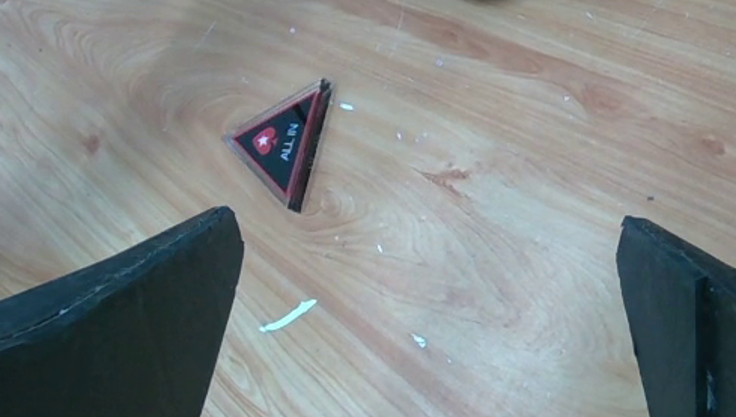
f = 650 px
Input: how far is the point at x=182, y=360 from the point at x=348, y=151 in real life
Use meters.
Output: Approximately 0.207 m
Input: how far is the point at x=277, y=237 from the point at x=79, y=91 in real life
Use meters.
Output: Approximately 0.225 m
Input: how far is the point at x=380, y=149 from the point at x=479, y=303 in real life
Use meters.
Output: Approximately 0.092 m
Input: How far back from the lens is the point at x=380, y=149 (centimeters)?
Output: Approximately 31.4 cm
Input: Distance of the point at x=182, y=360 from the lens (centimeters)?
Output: Approximately 12.6 cm
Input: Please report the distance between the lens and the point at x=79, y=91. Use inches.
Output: Approximately 18.4 in
